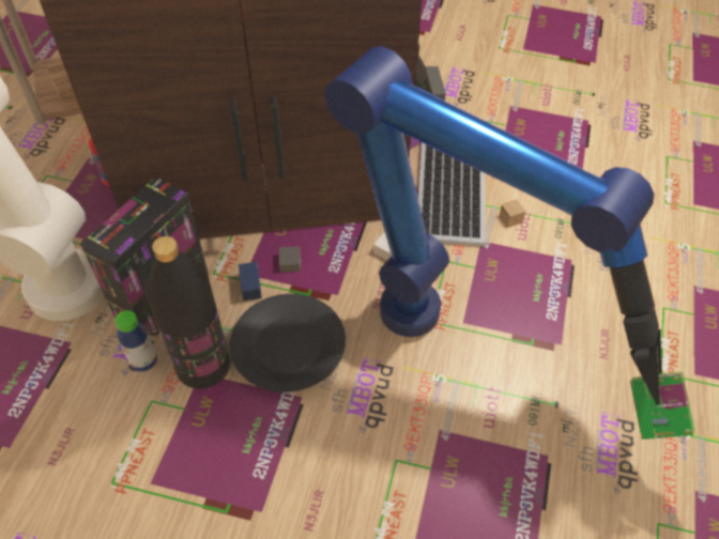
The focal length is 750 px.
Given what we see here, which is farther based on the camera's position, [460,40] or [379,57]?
[460,40]

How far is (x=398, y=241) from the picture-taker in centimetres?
112.2

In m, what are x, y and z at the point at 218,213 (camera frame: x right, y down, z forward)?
(-0.249, -0.099, 1.346)

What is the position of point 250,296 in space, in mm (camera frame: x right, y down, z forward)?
(-187, 47, 1308)

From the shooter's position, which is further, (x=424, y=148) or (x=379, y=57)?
(x=424, y=148)

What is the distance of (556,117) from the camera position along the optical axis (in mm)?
1608

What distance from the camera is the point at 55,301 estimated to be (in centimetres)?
127.2

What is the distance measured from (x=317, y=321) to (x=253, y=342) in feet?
0.369

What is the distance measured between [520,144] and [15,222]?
29.02 inches

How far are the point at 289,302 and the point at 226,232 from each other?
198 mm

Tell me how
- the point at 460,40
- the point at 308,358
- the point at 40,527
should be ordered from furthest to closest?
the point at 460,40 > the point at 308,358 > the point at 40,527

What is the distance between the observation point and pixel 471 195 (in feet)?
4.756

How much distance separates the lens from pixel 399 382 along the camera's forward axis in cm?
122.0

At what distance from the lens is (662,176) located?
150.3 centimetres

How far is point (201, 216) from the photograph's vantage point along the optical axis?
4.419 ft

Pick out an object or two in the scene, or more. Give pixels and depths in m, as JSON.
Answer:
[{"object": "block", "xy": [249, 281], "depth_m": 1.303}, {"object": "plate", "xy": [287, 342], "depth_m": 1.260}, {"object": "box", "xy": [132, 245], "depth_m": 1.121}]

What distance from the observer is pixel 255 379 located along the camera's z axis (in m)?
1.206

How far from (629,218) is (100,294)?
86.9 cm
